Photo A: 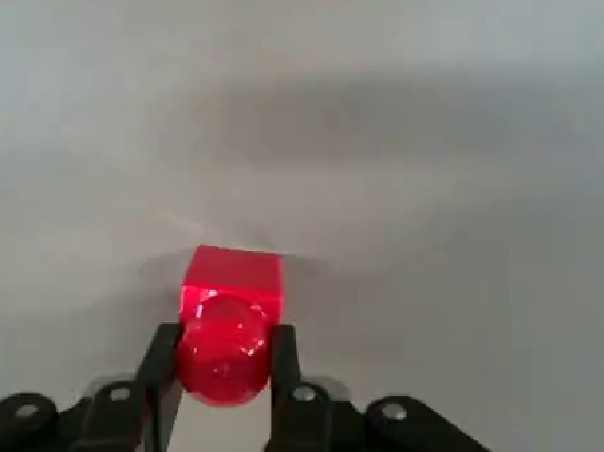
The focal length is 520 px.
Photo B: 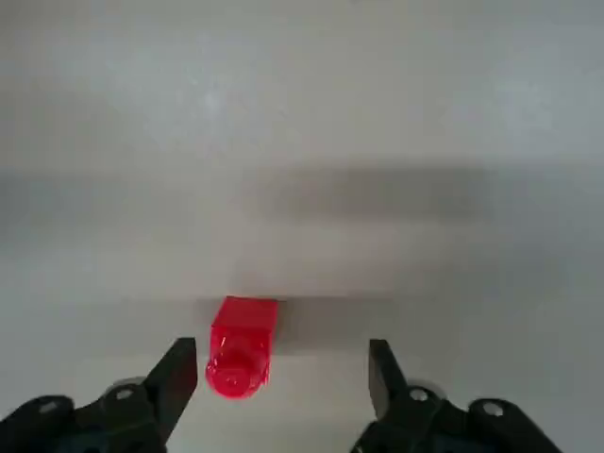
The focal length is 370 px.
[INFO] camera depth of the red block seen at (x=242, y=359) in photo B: 16.8 centimeters
